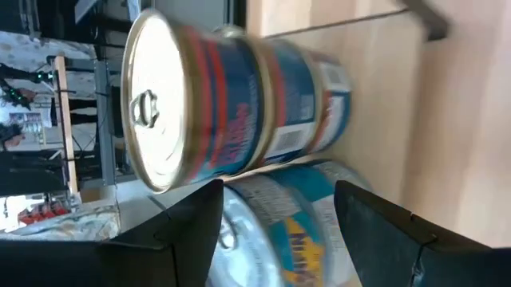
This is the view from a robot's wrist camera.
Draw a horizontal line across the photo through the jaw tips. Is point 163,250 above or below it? below
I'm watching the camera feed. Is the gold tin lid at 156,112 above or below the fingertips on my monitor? above
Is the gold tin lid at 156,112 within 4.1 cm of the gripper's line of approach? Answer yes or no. no
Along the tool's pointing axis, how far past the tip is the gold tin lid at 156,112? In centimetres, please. 2.3
